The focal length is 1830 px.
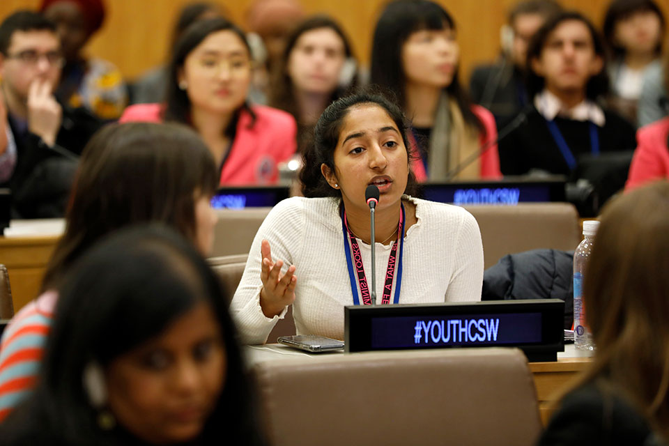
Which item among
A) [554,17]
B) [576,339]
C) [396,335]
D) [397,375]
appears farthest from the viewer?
[554,17]

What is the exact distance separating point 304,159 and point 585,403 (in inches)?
113

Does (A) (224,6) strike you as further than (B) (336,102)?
Yes

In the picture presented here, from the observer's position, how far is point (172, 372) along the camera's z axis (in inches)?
77.3

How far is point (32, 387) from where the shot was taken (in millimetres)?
2035

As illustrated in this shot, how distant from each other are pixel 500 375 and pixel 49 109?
5527 mm

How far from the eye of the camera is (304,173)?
16.6ft

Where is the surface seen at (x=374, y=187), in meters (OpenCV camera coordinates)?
(0.09, -0.08, 4.31)

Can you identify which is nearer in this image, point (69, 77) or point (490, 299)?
point (490, 299)

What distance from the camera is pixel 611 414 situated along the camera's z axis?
87.4 inches

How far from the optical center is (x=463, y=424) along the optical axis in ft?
9.12

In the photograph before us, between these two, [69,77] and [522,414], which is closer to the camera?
[522,414]

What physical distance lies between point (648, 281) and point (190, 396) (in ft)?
2.15

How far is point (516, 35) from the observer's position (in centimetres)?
1140

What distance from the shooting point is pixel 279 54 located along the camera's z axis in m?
10.0

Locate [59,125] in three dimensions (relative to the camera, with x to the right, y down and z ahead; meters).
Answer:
(-1.27, -0.45, 8.43)

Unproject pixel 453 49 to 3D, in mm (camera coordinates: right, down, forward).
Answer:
(528, -770, 8133)

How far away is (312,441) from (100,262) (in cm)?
81

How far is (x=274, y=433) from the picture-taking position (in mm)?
2672

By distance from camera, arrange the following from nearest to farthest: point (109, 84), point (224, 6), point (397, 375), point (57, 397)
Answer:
point (57, 397)
point (397, 375)
point (109, 84)
point (224, 6)

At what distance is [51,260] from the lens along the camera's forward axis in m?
2.79

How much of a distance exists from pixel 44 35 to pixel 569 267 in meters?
4.24

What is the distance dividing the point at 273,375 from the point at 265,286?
1426 mm
